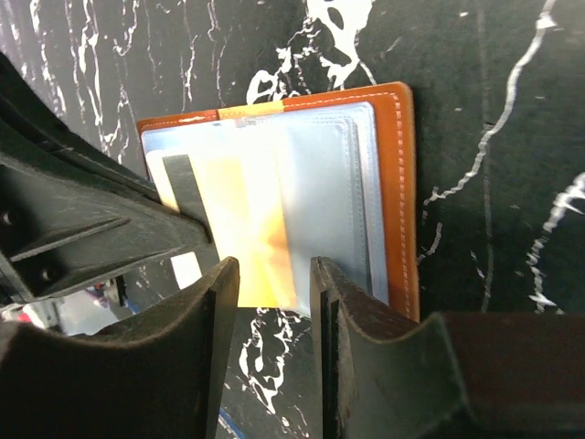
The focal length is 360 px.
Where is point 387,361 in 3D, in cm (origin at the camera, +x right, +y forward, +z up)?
(1.3, 4.8, -1.9)

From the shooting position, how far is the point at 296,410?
8.81 inches

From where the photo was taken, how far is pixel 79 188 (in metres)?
0.14

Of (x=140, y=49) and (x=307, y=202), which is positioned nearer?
(x=307, y=202)

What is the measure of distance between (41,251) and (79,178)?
0.116 feet

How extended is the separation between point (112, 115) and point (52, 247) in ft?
0.54

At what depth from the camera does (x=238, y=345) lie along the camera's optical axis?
9.91 inches

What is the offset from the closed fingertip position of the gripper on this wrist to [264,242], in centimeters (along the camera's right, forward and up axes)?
(-0.5, 1.8, 0.8)

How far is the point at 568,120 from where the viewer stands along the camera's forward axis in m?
0.09

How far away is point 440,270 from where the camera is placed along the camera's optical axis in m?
0.13

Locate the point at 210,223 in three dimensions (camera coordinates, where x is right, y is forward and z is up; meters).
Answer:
(-0.039, 0.169, 0.000)

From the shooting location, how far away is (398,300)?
136mm

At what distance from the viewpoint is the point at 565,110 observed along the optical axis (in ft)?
0.29

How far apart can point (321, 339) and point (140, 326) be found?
5.9 cm

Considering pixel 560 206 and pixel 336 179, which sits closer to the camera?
pixel 560 206

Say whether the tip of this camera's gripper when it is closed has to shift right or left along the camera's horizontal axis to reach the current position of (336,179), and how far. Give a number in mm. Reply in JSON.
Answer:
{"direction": "right", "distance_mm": 24}

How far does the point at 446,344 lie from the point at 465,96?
9.2cm

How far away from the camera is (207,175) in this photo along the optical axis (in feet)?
0.53

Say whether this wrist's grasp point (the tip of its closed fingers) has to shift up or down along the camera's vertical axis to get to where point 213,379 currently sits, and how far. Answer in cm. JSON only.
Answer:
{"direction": "down", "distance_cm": 2.6}

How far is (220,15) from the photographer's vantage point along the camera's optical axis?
0.17 meters

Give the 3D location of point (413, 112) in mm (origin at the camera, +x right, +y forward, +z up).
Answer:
(39, 117, 36)

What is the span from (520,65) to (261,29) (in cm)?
10.1

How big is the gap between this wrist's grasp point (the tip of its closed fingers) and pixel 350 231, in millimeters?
35

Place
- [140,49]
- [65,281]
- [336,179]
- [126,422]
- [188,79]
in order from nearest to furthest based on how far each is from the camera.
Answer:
[126,422], [336,179], [65,281], [188,79], [140,49]

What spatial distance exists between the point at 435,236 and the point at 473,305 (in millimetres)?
27

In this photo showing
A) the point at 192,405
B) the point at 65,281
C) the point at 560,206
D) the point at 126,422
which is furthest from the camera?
the point at 65,281
